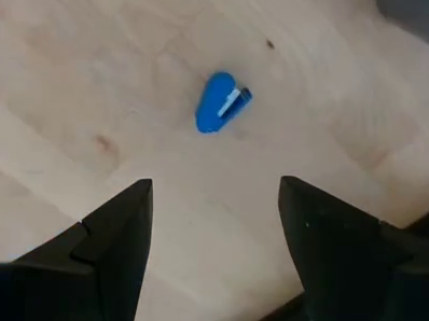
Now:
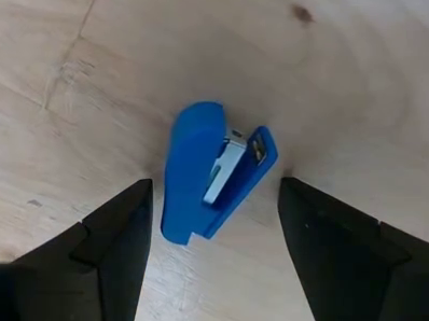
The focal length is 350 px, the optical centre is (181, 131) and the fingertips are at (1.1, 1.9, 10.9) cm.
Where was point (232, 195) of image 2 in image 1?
[232, 109]
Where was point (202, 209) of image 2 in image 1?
[216, 118]
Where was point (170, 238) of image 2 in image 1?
[199, 126]
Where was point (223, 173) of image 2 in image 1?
[228, 103]
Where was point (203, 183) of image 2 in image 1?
[219, 106]
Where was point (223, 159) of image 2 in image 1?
[230, 96]
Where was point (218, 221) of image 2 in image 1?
[222, 124]
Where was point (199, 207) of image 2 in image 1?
[215, 117]
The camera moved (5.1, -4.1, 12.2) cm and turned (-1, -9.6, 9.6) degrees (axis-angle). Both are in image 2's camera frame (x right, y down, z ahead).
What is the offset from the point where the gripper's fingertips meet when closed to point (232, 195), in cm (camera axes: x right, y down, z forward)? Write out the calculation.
Same point in image 1: (232, 109)
Lens distortion: small
With the camera's turn undone = (232, 109) rotated by (1, 9.6, -9.6) degrees = (289, 88)
Parallax in y = 88 - 195 = -107 px
Pixels from centre = 88 - 131 = -43 px
Depth = (focal length · move down - pixels from centre · move ahead) / parallax = (350 · (-4.1) - (-43) · 12.2) / (-107) = (-1435 - (-524.6)) / (-107) = -910.4 / (-107) = 8.5 cm
Right of the camera = (x - centre x) · depth / focal length = (232 - 181) · 8.5 / 350 = 1.2 cm
Down from the camera = (y - centre y) · depth / focal length = (195 - 131) · 8.5 / 350 = 1.6 cm
Offset = (right, down, depth) - fingertips = (1.2, 1.6, 8.5) - (1.1, 1.9, 10.9) = (0.1, -0.3, -2.4) cm
If I closed now, would that point be between the fingertips? maybe
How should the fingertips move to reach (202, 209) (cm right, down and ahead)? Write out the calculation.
Same point in image 1: (216, 118)
Lens distortion: small
With the camera's turn undone = (216, 118) rotated by (1, 9.6, -9.6) degrees = (273, 101)
Parallax in y = 101 - 209 = -108 px
Pixels from centre = 101 - 131 = -30 px
Depth = (focal length · move down - pixels from centre · move ahead) / parallax = (350 · (-4.1) - (-30) · 12.2) / (-108) = (-1435 - (-366)) / (-108) = -1069 / (-108) = 9.9 cm
Right of the camera = (x - centre x) · depth / focal length = (202 - 181) · 9.9 / 350 = 0.6 cm
Down from the camera = (y - centre y) · depth / focal length = (209 - 131) · 9.9 / 350 = 2.2 cm
Offset = (right, down, depth) - fingertips = (0.6, 2.2, 9.9) - (1.1, 1.9, 10.9) = (-0.5, 0.3, -1.0) cm
If I closed now, would that point be between the fingertips? yes
